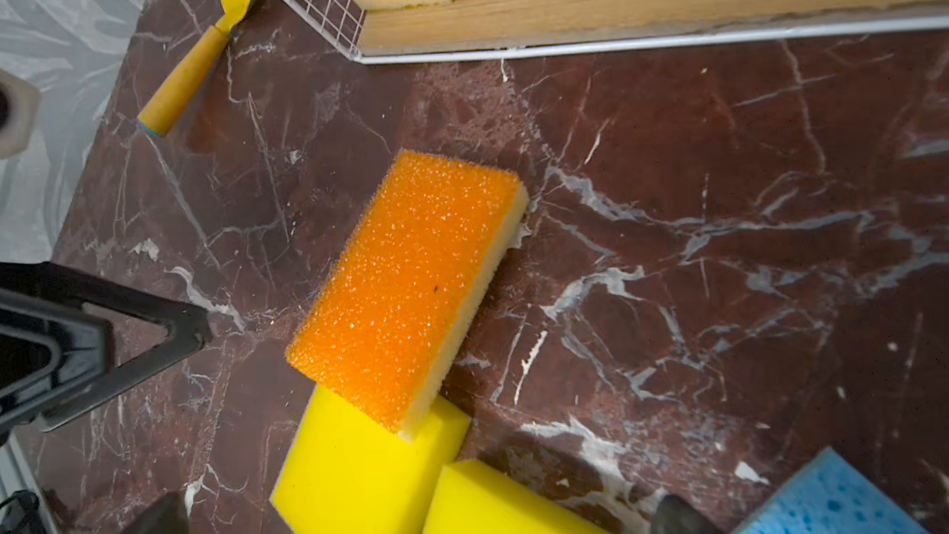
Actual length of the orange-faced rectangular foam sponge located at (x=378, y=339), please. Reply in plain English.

I make the orange-faced rectangular foam sponge located at (x=378, y=339) about 111 millimeters.

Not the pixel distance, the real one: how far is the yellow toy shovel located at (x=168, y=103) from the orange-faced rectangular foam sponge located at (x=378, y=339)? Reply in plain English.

Just about 322 millimeters.

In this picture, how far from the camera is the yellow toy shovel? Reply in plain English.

It's about 399 millimeters away.

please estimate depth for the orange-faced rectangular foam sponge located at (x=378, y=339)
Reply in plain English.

The camera is 196 millimeters from the orange-faced rectangular foam sponge located at (x=378, y=339).

